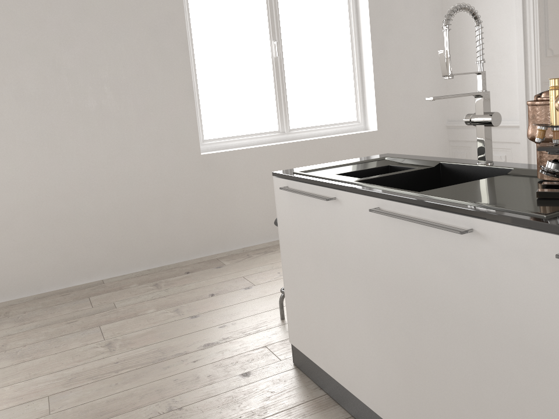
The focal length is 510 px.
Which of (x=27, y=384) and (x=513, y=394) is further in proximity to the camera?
(x=27, y=384)

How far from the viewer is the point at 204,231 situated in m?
4.21

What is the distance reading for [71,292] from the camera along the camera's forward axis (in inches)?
144

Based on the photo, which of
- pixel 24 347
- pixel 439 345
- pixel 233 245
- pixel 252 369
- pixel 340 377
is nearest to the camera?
pixel 439 345

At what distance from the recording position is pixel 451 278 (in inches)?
53.5

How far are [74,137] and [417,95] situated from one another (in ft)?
10.4

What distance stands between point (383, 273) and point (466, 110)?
384 centimetres

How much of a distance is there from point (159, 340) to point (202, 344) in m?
0.26

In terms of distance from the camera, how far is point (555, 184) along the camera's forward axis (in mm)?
1357

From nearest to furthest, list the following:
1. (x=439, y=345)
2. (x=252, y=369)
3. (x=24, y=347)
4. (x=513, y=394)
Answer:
(x=513, y=394), (x=439, y=345), (x=252, y=369), (x=24, y=347)

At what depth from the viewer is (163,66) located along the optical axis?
152 inches

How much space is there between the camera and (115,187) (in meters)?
3.84

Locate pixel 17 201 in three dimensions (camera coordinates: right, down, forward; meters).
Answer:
(-1.82, -0.06, 3.57)

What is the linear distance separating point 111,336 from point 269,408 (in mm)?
1186

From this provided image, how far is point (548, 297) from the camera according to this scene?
1.11m

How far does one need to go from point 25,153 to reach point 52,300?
40.4 inches

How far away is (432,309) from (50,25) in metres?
3.25

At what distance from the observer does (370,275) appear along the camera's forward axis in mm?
1697

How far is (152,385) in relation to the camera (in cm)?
234

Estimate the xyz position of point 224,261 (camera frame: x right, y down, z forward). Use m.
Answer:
(-0.43, 0.40, 4.05)

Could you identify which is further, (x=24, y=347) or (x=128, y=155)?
(x=128, y=155)

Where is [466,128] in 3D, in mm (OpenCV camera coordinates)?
(1823, -786, 4986)

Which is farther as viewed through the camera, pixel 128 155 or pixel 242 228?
pixel 242 228
